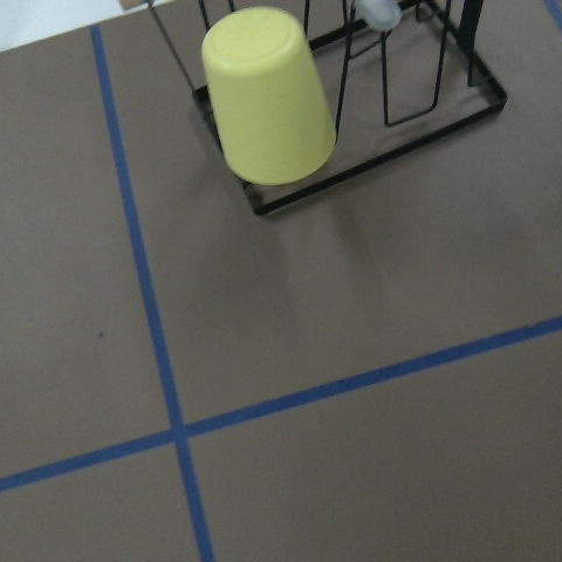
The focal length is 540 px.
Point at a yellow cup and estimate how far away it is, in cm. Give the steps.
Pixel: (276, 129)
Edge pixels: (213, 108), (320, 82)
Apparent span = √((320 - 213)² + (108 - 82)²) = 110 px
True span ≈ 6.5 cm
Distance = focal length · true span / apparent span = 540 · 6.5 / 110 = 31.9 cm
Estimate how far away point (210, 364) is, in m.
0.413
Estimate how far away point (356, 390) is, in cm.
39.6
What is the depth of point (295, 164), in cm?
34.1
